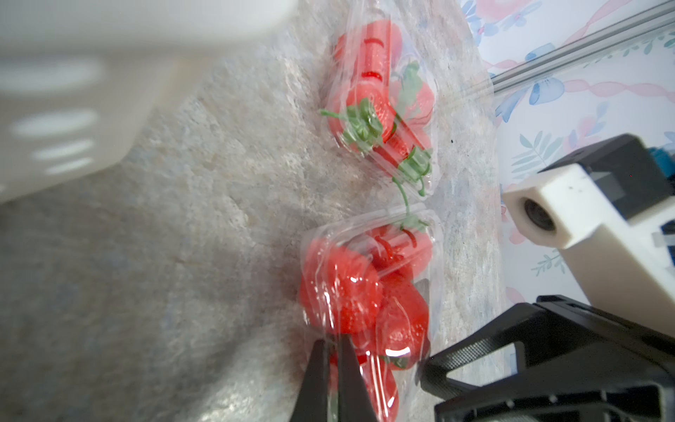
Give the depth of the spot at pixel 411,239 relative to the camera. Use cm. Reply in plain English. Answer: Estimated at 14.1 centimetres.
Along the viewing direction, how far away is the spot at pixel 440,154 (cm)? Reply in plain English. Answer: Roughly 29.2 centimetres.
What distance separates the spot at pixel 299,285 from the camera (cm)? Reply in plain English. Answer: The depth is 12.5 centimetres.
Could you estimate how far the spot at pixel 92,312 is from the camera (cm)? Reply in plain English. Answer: 7.1 centimetres.
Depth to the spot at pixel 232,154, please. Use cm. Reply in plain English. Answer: Its depth is about 10.5 centimetres.
